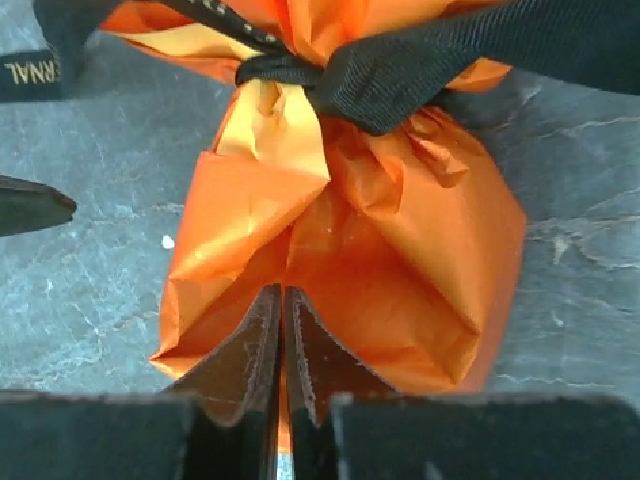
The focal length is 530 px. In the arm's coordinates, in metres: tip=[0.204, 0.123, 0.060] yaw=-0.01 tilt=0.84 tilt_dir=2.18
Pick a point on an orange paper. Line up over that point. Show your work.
Orange paper: at (396, 227)
Where the gripper would land: (357, 255)
Error right in the image ≈ 0.034 m
Error up in the image ≈ 0.024 m
Image right, in the arm's axes = (cos(yaw), sin(yaw)) = (cos(-0.01), sin(-0.01)) = (1.000, -0.010)
Image up, in the arm's axes = (-sin(yaw), cos(yaw)) = (0.010, 1.000)
Move = error right × image right + error up × image up = 0.034 × (1.000, -0.010) + 0.024 × (0.010, 1.000) = (0.034, 0.024) m
Target = tip + move = (0.204, 0.123) + (0.034, 0.024) = (0.238, 0.147) m
Distance to move = √(0.034² + 0.024²) = 0.042 m
Already lined up (within 0.02 m)? 0.042 ≥ 0.02, so no
